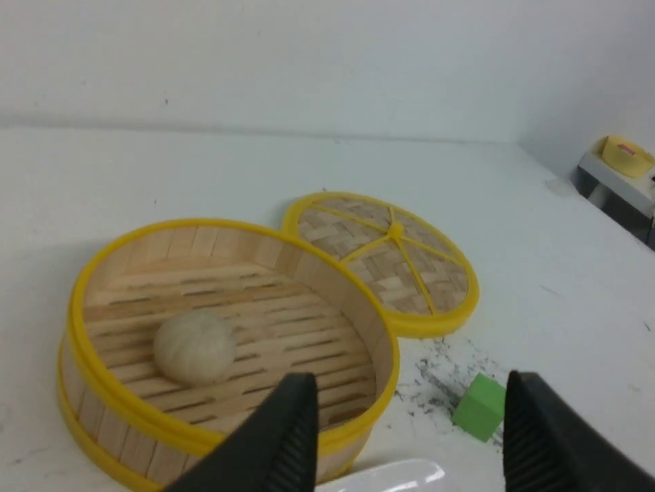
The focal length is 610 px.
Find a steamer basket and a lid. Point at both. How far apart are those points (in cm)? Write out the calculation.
Steamer basket: at (230, 267), depth: about 51.2 cm
Lid: at (396, 251), depth: about 62.6 cm
Gap across the image: about 14.0 cm
Depth gap = 62.6 - 51.2 = 11.4 cm
Distance = sqrt(gap across the image^2 + depth gap^2) = sqrt(14.0^2 + 11.4^2) = 18.1 cm
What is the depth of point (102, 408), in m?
0.347
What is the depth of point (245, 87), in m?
0.746
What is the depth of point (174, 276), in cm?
47.7
